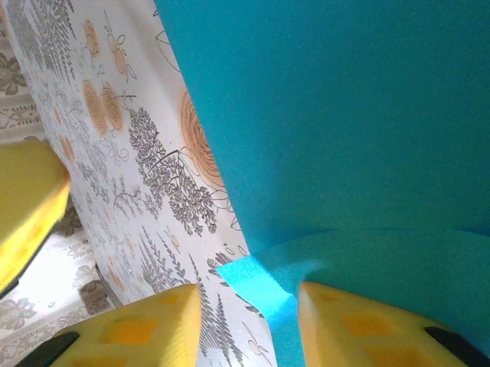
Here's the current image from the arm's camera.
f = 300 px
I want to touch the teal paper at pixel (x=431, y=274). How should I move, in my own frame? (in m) right: 0.036 m, up: 0.029 m, back: 0.023 m
